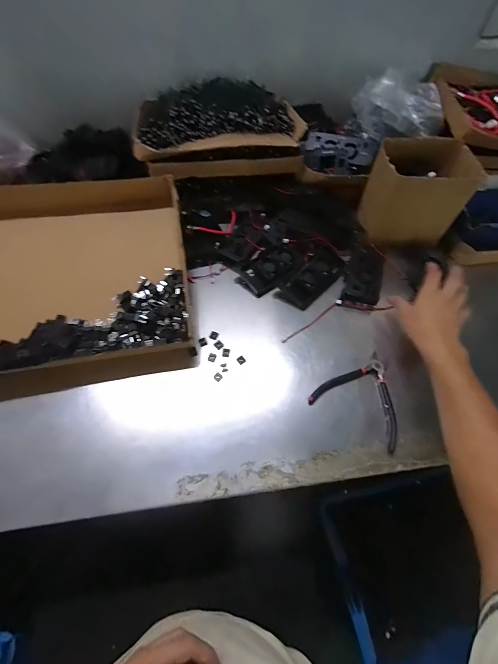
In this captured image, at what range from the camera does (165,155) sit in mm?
546

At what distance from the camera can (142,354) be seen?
44.4 cm

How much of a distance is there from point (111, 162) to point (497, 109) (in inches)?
34.01

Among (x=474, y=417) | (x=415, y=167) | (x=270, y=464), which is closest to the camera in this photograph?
(x=474, y=417)

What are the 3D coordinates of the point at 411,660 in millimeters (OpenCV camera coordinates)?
(380, 769, 673)

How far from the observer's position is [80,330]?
47.1 cm

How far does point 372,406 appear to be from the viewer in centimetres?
43.1

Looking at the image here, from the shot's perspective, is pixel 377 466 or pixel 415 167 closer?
pixel 377 466

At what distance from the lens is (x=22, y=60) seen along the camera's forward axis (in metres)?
0.69

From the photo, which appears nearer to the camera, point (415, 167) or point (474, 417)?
point (474, 417)

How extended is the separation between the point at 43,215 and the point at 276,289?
0.47m

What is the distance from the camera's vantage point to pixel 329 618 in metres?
0.63

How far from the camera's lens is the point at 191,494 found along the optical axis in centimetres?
37.7

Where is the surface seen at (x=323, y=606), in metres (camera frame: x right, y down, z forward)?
(0.163, 0.598, 0.626)

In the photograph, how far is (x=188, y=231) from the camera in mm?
596

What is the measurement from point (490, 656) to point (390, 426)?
23.2 centimetres

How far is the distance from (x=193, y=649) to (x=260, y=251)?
1.854ft

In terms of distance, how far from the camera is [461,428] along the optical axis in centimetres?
33.3

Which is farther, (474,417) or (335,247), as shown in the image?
(335,247)

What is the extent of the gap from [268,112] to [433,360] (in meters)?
0.53

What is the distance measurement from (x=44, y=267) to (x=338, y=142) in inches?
27.49

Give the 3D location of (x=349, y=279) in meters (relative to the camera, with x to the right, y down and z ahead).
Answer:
(0.193, -0.101, 0.553)

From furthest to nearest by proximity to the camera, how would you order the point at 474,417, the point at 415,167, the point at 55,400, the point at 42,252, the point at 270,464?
the point at 42,252, the point at 415,167, the point at 55,400, the point at 270,464, the point at 474,417
